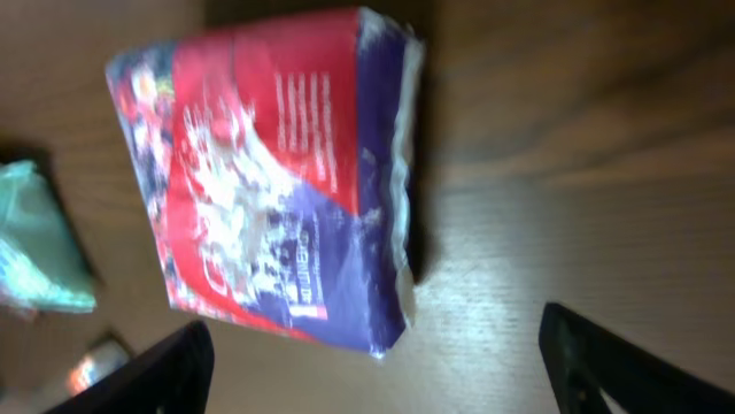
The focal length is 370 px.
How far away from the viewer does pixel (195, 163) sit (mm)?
147 mm
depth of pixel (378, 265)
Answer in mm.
136 mm
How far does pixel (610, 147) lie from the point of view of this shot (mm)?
140 mm
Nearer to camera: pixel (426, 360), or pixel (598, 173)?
Pixel (598, 173)
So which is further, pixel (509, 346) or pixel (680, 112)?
Pixel (509, 346)
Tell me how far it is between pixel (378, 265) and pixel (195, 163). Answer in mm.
82 mm
